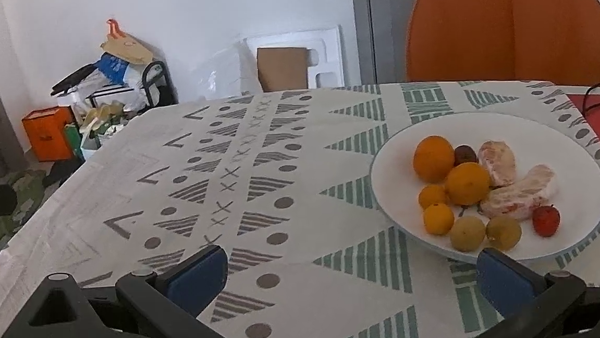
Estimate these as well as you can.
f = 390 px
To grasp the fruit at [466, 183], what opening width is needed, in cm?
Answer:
I'd put it at 4 centimetres.
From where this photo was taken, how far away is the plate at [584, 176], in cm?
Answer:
Its depth is about 30 centimetres.
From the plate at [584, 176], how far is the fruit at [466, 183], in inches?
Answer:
Just about 4 inches.
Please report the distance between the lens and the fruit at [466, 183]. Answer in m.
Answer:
The fruit at [466, 183] sits about 0.32 metres away.
